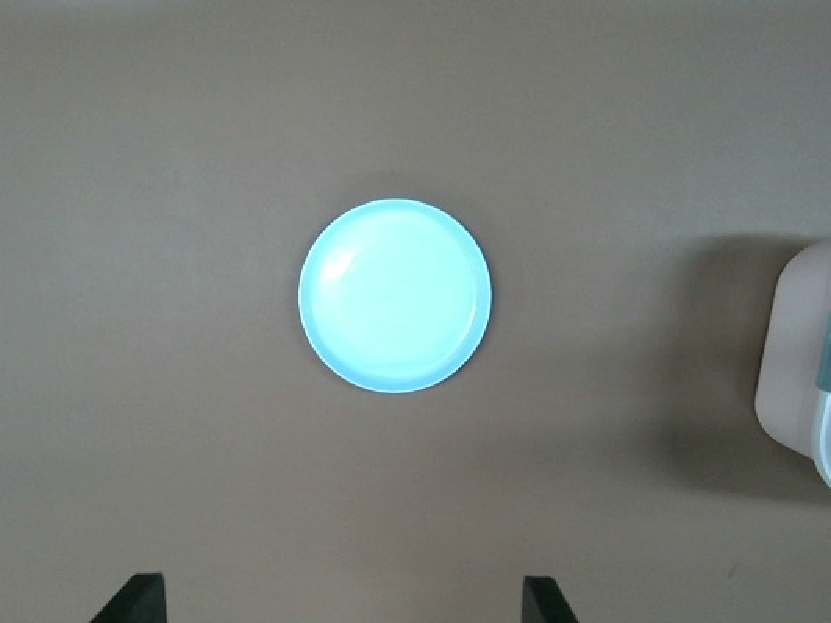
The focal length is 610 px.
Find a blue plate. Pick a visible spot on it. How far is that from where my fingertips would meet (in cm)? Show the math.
Where the fingertips would meet: at (343, 610), depth ≈ 16.4 cm
Blue plate: at (395, 280), depth ≈ 59.2 cm
Forward = object depth - fingertip depth = 59.2 - 16.4 = 42.8 cm
Right of the fingertips ≈ 2.5 cm
Down from the fingertips ≈ -16.1 cm
Straight-line distance = √(forward² + right² + down²) = √(42.8² + 2.5² + (-16.1)²) = 45.8 cm
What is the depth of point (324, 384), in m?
0.614
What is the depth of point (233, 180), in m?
0.590
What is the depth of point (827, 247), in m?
0.506
